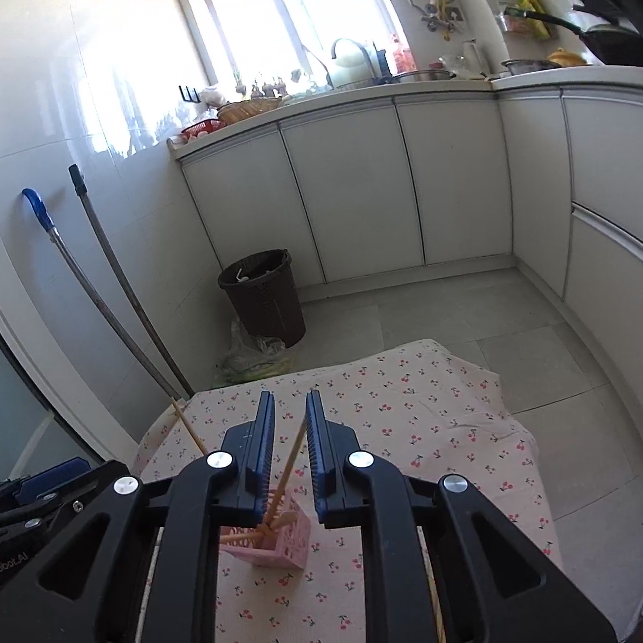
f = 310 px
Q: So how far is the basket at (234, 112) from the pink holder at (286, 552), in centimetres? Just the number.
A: 127.6
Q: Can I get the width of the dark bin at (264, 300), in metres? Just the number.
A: 0.216
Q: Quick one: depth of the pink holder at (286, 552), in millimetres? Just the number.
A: 231
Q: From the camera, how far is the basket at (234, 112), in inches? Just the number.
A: 37.2
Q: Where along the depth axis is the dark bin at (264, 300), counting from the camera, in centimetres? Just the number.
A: 96.7
